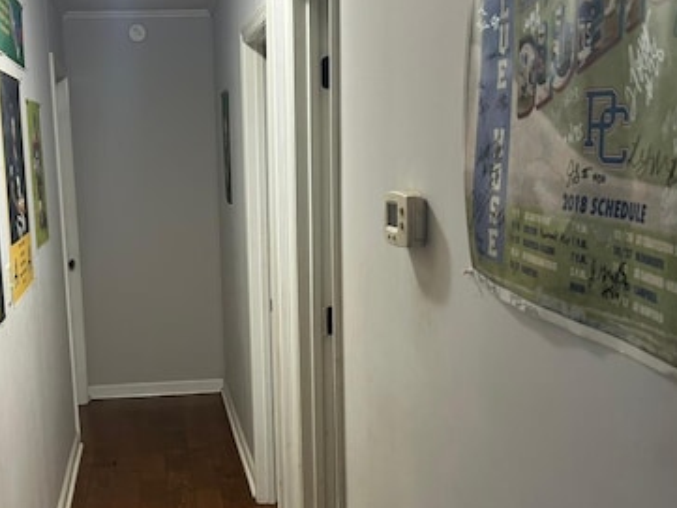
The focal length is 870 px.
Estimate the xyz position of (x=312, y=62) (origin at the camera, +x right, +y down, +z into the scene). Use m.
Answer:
(-0.08, -0.54, 2.50)

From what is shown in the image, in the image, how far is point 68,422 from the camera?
4017 mm

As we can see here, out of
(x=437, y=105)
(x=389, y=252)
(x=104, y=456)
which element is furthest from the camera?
(x=104, y=456)

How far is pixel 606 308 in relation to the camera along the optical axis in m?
0.86

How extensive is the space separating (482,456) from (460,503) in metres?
0.13

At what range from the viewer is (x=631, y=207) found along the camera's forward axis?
814 millimetres

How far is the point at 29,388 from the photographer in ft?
9.23

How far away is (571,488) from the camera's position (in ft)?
3.15

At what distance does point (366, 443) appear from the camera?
1813 millimetres

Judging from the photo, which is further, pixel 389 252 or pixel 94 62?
pixel 94 62

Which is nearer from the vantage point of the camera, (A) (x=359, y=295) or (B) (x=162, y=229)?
(A) (x=359, y=295)

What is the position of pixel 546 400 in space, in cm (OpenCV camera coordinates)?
(24, 17, 101)

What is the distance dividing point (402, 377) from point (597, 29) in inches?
32.3

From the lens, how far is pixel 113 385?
5.33 meters

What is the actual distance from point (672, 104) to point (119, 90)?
4693mm

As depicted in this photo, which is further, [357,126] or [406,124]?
[357,126]

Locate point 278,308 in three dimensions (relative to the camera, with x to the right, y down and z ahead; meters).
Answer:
(-0.21, 0.19, 2.96)

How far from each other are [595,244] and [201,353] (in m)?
4.72

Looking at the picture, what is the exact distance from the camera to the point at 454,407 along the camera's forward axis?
130 centimetres

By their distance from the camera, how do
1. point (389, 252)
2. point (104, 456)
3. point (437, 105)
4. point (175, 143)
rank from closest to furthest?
point (437, 105) → point (389, 252) → point (104, 456) → point (175, 143)

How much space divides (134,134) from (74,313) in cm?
115

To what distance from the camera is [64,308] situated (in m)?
4.15

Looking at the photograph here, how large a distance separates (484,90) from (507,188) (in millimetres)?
139
